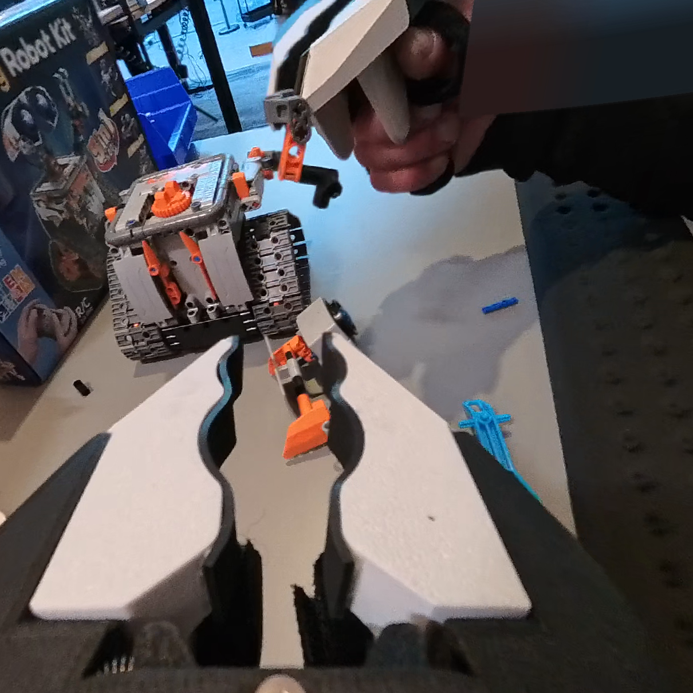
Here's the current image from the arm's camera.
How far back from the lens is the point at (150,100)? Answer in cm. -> 71.2 cm
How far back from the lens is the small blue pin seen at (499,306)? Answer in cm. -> 35.4 cm
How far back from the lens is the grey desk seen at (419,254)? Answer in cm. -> 42.4 cm
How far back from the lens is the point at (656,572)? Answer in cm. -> 20.2 cm
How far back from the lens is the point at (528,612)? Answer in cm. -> 6.3 cm
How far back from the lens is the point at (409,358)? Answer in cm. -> 33.6 cm
